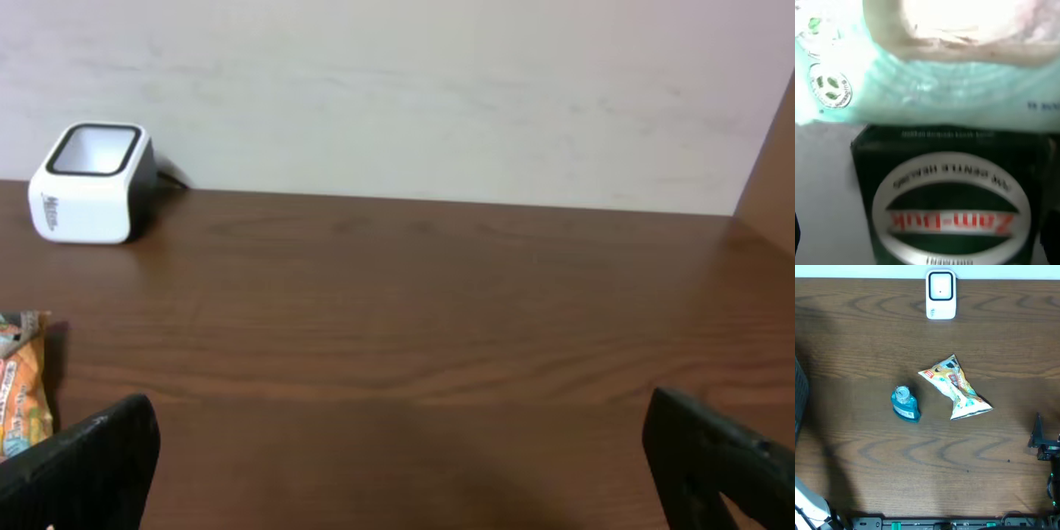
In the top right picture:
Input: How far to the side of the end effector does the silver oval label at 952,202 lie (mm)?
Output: Right: 12mm.
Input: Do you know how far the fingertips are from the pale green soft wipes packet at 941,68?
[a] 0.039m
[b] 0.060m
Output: [b] 0.060m
